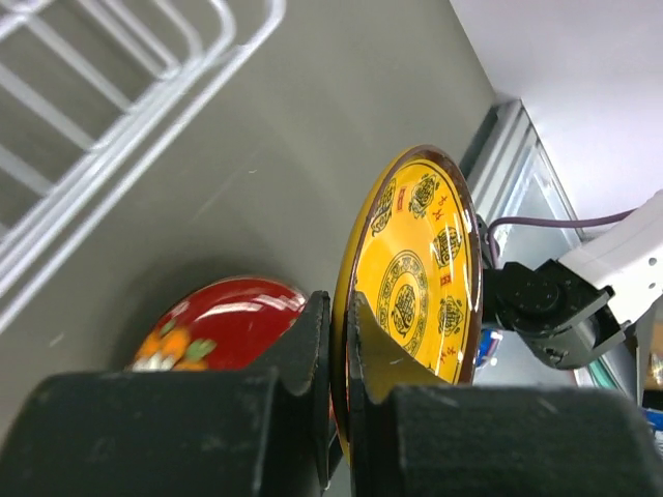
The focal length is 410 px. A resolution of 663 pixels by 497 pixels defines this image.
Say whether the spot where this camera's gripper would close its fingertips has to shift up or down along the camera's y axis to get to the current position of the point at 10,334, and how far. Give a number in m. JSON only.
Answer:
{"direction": "down", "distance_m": 0.025}

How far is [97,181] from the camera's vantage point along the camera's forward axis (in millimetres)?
232

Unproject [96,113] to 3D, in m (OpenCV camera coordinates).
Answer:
(-0.139, -0.079, 0.233)

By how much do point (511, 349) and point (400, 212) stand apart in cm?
42.6

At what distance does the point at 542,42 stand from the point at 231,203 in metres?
0.441

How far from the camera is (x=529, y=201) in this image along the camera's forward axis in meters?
0.576

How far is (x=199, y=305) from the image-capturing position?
253mm

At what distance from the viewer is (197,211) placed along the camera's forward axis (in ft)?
0.886

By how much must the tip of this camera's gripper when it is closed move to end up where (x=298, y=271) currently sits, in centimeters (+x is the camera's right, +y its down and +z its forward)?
(-3.1, -0.1, 17.2)

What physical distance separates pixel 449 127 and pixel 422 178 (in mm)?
303

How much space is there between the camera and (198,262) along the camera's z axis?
0.883 ft

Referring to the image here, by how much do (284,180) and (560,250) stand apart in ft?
1.692

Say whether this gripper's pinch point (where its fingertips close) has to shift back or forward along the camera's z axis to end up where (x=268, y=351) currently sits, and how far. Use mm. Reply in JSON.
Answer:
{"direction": "back", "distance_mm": 58}

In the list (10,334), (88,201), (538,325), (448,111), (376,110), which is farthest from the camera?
(448,111)

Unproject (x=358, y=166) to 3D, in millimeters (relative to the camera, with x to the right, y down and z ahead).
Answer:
(20, -75, 367)

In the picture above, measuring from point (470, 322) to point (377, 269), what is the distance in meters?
0.083

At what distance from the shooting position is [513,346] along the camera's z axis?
53.6 cm

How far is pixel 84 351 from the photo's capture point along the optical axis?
0.226m

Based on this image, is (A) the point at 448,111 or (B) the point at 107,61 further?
(A) the point at 448,111

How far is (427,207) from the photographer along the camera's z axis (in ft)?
0.661

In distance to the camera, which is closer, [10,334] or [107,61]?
[10,334]

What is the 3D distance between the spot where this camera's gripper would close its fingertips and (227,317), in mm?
143

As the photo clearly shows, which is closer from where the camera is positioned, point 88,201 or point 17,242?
point 17,242

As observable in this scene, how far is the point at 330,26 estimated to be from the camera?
1.151 ft

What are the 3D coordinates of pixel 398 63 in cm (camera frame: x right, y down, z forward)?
(6.2, -18.8, 40.7)

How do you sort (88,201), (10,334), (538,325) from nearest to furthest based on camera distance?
(10,334), (88,201), (538,325)

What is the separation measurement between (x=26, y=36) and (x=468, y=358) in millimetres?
292
